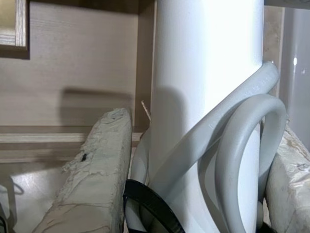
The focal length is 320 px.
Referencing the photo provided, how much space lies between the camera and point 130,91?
757 millimetres

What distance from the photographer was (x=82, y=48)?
2.325 feet

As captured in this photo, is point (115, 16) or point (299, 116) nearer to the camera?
point (299, 116)

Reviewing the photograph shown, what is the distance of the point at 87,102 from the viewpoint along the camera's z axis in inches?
28.45

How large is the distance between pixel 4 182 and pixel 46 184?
114mm

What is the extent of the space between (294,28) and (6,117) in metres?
0.567

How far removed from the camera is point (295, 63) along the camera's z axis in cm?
52.0

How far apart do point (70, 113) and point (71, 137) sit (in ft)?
0.340

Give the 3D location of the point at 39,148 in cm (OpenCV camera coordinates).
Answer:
(-19.4, 5.4, 54.7)

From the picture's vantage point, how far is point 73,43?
70.0 cm

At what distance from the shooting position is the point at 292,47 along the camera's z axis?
20.48 inches

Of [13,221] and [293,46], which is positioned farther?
[13,221]

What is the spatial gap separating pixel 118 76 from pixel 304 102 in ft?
1.317

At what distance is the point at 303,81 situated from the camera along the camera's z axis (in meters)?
0.521

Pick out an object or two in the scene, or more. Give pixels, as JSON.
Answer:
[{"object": "white hair dryer", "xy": [205, 56]}, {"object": "looped white cord", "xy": [228, 166]}]

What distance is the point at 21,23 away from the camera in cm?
58.6

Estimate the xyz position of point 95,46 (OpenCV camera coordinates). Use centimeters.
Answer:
(-12.9, -15.2, 71.8)
